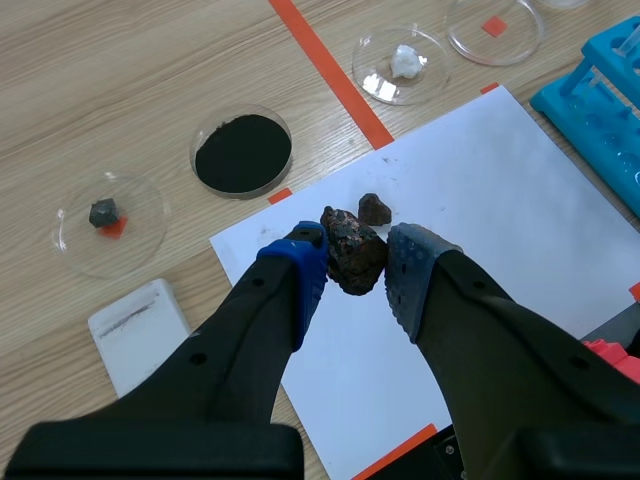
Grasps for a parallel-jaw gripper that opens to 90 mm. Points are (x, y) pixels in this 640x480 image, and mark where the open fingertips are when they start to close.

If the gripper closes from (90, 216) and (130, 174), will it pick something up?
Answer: No

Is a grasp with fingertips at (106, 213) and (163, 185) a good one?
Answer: No

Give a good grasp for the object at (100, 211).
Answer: [[87, 238], [128, 194]]

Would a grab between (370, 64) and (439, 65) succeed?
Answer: Yes

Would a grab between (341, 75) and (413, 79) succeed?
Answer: No

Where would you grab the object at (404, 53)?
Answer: [[380, 61], [432, 70]]

